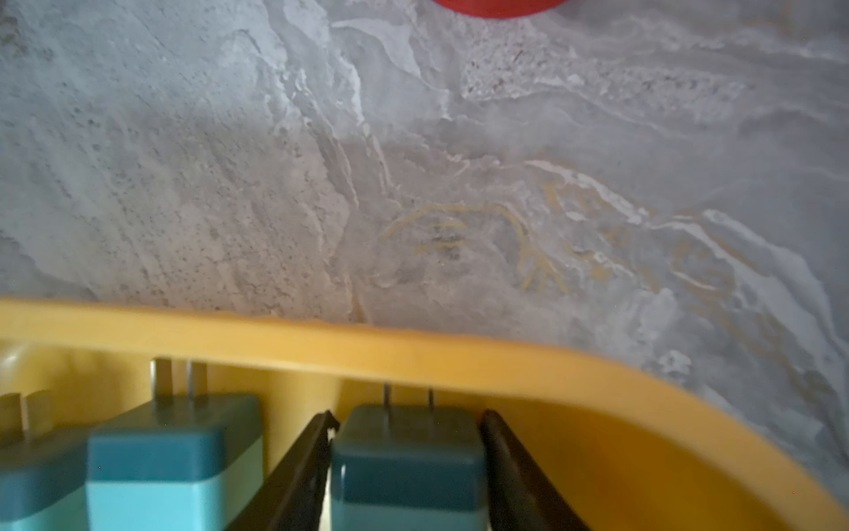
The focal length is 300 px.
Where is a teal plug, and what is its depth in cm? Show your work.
Pixel: (409, 459)
Edge pixels: (331, 467), (487, 467)
Size in the image = 487 − 331 = 156 px
Physical size ≈ 3.9 cm
Depth = focal length × physical size / size in the image = 300 × 3.9 / 156 = 7.5 cm
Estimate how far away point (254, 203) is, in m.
0.113
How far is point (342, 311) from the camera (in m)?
0.108
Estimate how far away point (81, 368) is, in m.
0.115
